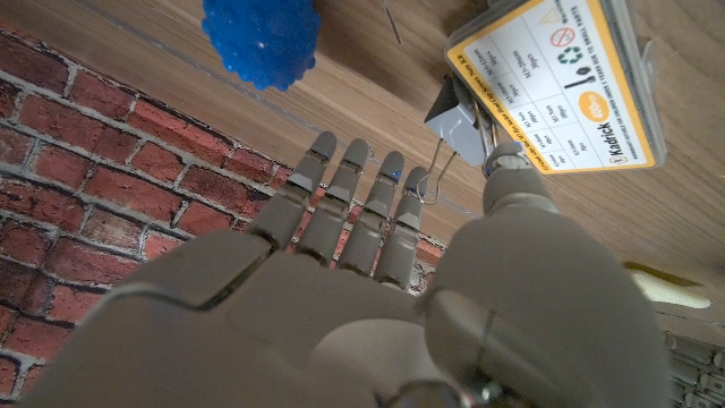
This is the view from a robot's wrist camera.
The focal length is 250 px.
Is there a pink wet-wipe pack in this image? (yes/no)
No
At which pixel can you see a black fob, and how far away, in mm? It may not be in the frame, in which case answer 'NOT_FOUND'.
NOT_FOUND
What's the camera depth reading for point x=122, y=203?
Roughly 465 millimeters
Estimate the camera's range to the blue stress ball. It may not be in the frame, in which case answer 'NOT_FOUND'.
Roughly 127 millimeters
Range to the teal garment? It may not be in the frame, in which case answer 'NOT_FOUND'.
NOT_FOUND
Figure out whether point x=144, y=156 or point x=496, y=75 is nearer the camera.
Point x=496, y=75
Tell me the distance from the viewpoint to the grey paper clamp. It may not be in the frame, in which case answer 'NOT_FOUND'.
Roughly 146 millimeters
